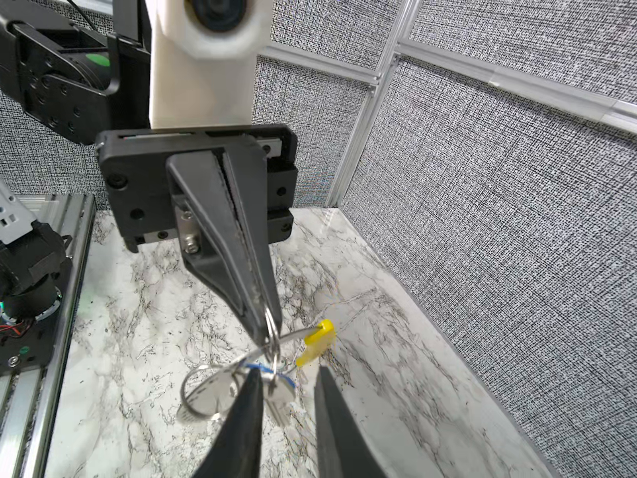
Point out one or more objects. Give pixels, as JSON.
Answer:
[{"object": "blue-headed key", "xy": [283, 377]}, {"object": "pale silvery key", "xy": [278, 403]}]

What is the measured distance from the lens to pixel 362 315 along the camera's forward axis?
62.1cm

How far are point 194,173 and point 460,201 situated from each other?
0.66m

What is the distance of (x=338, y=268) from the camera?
0.71 meters

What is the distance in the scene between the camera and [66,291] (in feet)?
1.37

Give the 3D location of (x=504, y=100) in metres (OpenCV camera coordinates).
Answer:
(0.363, -0.258, 0.559)

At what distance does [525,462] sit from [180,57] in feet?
2.32

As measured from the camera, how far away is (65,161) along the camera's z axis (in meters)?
0.54

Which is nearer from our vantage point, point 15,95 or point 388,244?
point 15,95

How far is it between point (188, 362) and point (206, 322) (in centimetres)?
7.3

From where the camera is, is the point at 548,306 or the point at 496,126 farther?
the point at 496,126

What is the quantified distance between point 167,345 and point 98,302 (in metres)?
0.15

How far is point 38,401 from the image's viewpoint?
322mm

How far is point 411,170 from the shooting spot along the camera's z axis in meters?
0.75

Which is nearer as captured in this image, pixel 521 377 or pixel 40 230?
pixel 40 230

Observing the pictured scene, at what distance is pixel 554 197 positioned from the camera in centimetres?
51.6

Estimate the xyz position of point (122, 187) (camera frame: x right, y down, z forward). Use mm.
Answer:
(-88, -22, 111)

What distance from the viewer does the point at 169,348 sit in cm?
42.2
